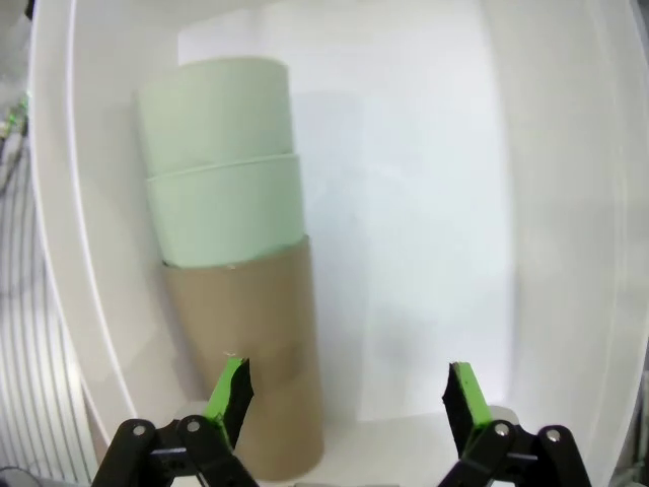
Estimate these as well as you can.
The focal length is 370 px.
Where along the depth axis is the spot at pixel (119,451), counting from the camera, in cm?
The spot at pixel (119,451) sits about 7.4 cm away.
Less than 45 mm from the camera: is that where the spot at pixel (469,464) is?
Nope
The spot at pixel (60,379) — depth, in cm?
That's 44.5 cm.
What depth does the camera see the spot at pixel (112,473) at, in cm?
Looks like 6.9 cm.
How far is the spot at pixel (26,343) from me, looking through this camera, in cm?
Roughly 45.2 cm.
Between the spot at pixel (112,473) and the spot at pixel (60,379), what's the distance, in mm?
Best guess: 542 mm.
